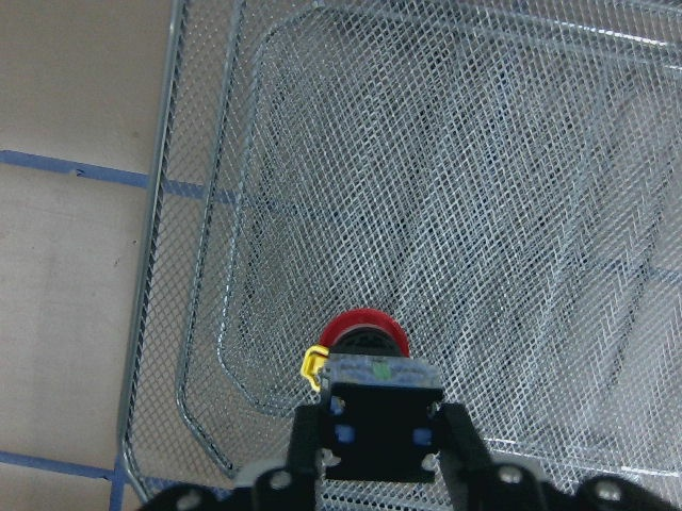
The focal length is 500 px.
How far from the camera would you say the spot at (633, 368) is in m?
The range from the camera to the spot at (633, 368) is 0.378 metres.
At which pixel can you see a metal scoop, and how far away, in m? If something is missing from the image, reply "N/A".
N/A
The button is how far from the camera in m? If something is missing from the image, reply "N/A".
The button has a depth from the camera of 0.194 metres.
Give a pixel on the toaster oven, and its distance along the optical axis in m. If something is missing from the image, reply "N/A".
N/A
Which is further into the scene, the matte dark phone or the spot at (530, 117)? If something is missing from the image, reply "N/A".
N/A
